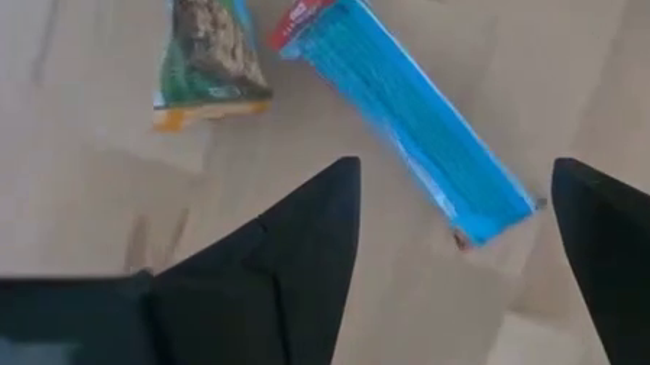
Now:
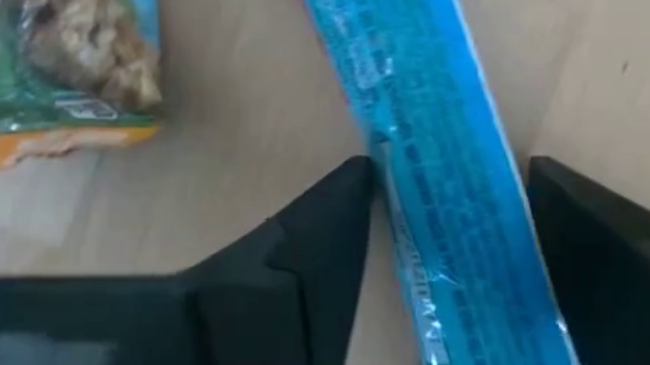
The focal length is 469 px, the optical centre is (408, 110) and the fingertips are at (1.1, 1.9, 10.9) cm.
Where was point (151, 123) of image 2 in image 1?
[263, 99]
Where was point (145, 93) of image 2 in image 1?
[260, 82]
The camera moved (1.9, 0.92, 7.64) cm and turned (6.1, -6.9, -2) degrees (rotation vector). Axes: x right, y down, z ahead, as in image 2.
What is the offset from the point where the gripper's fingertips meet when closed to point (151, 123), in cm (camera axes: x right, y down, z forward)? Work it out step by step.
Same point in image 1: (263, 99)
Lens distortion: small
Without the rotation = (263, 99) rotated by (-6.1, 6.9, 2) degrees = (322, 145)
Parallax in x = 322 - 151 = 171 px
Pixels from centre = 322 - 408 = -86 px
Depth = (focal length * move right - pixels from centre * move ahead) / parallax = (469 * 1.9 - (-86) * 7.64) / 171 = (891.1 - (-657.04)) / 171 = 1548.14 / 171 = 9.1 cm
Right of the camera = (x - centre x) * depth / focal length = (151 - 408) * 9.1 / 469 = -5.0 cm
Down from the camera = (y - centre y) * depth / focal length = (123 - 110) * 9.1 / 469 = 0.3 cm
Offset = (right, down, depth) - fingertips = (-5.0, 0.3, 9.1) - (1.1, 1.9, 10.9) = (-6.1, -1.6, -1.8) cm
Between the fingers? no
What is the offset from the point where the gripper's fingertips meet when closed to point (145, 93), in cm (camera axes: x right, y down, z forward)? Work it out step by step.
Same point in image 1: (260, 82)
Lens distortion: small
Without the rotation = (260, 82) rotated by (-6.1, 6.9, 2) degrees = (320, 128)
Parallax in x = 320 - 145 = 175 px
Pixels from centre = 320 - 408 = -88 px
Depth = (focal length * move right - pixels from centre * move ahead) / parallax = (469 * 1.9 - (-88) * 7.64) / 175 = (891.1 - (-672.32)) / 175 = 1563.42 / 175 = 8.9 cm
Right of the camera = (x - centre x) * depth / focal length = (145 - 408) * 8.9 / 469 = -5.0 cm
Down from the camera = (y - centre y) * depth / focal length = (93 - 110) * 8.9 / 469 = -0.3 cm
Offset = (right, down, depth) - fingertips = (-5.0, -0.3, 8.9) - (1.1, 1.9, 10.9) = (-6.1, -2.2, -2.0) cm
Between the fingers? no
